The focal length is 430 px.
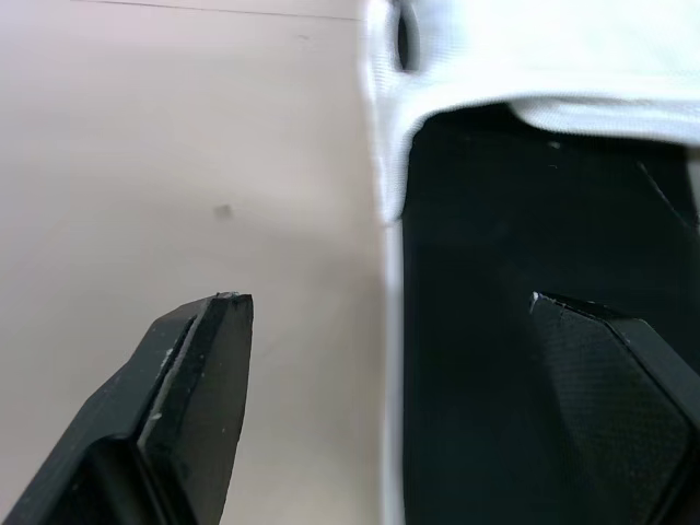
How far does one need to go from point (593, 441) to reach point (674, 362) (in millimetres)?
20

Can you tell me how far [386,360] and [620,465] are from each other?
2.46 inches

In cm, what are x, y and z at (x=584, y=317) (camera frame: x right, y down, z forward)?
(4.3, 1.0, 7.9)

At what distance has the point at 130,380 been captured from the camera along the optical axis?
0.201ft

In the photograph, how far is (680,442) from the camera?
5.7 cm

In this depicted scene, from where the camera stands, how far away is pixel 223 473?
0.251ft

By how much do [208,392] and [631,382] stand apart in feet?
0.220

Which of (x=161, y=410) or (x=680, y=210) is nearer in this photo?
(x=161, y=410)

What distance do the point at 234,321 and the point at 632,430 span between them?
7.1 cm

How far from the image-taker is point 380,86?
0.182 metres

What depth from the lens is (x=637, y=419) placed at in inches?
2.55

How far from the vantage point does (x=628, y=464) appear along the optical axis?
0.067m

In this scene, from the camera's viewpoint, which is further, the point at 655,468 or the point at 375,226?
the point at 375,226

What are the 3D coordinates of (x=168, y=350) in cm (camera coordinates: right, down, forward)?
(-2.8, 1.3, 6.6)

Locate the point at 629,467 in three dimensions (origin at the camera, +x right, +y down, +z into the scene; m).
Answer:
(0.043, 0.032, 0.066)

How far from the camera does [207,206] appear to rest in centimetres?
15.9

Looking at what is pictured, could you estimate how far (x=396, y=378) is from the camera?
4.64 inches

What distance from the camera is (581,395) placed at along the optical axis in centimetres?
7.9

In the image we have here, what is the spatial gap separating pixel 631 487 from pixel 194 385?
0.226 feet

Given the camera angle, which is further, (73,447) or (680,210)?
(680,210)

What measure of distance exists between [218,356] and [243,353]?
0.021m
